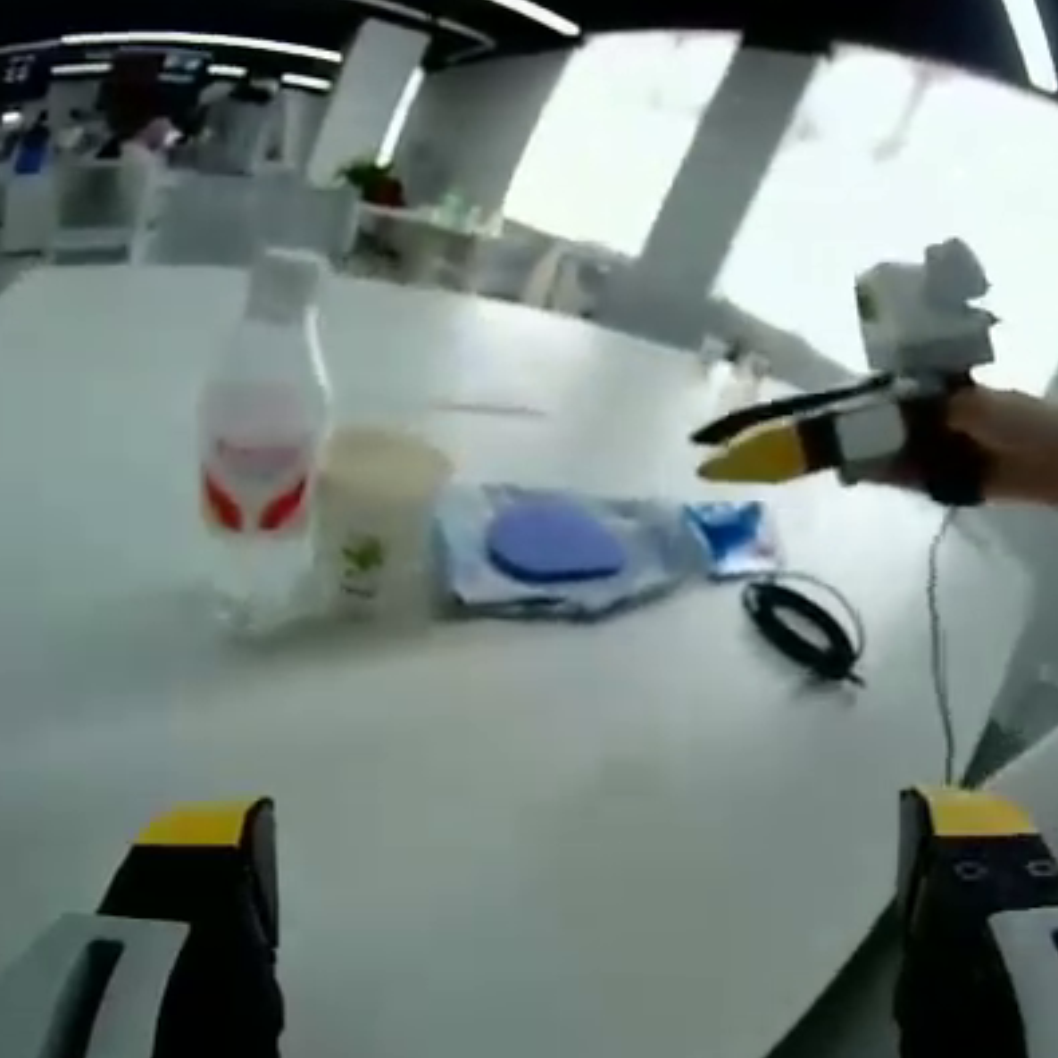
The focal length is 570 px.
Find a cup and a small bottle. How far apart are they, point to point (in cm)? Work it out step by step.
Cup: pixel (381, 478), depth ~ 26.0 cm
Small bottle: pixel (266, 395), depth ~ 19.0 cm
Difference across the image ~ 3.6 cm
Depth difference = 26.0 - 19.0 = 7.0 cm
Total distance = sqrt(difference across the image**2 + depth difference**2) = sqrt(3.6**2 + 7.0**2) = 7.9 cm
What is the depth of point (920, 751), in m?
0.378
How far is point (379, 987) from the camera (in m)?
0.149
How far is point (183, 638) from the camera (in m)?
0.230
